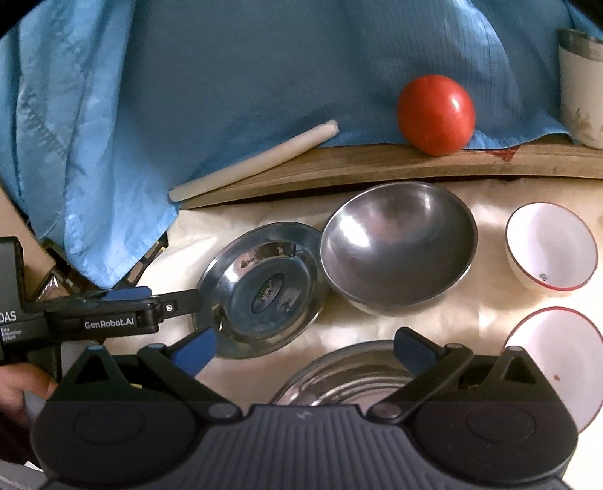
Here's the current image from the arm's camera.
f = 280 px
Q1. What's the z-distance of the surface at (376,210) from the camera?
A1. That's 23.4 centimeters.

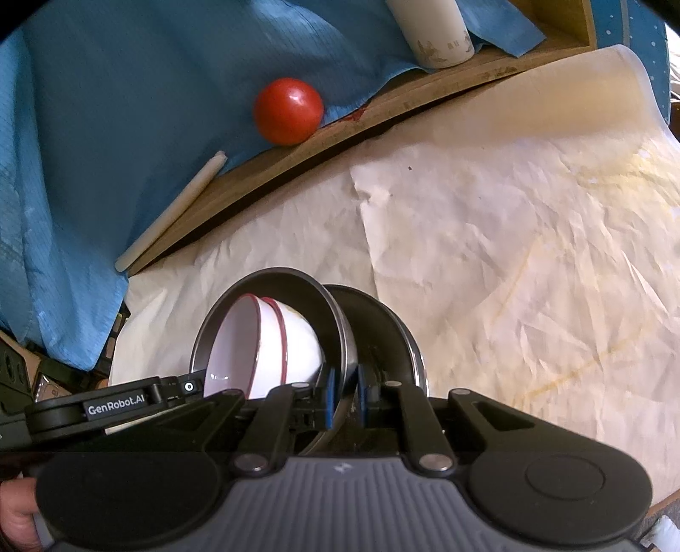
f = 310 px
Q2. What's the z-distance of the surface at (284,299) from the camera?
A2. That's 17.6 centimeters.

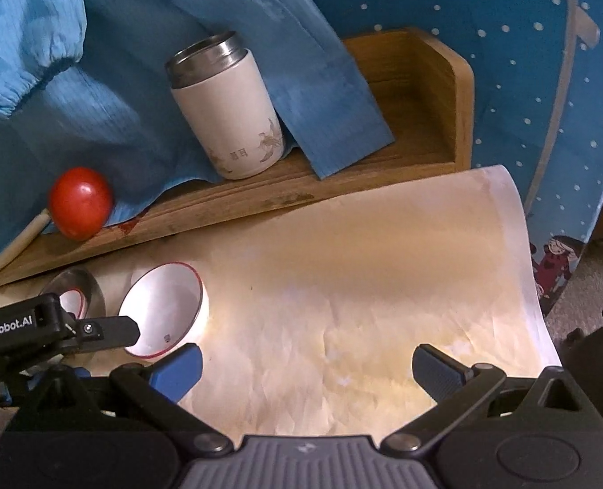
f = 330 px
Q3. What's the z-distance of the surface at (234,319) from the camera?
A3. That's 25.0 centimeters.

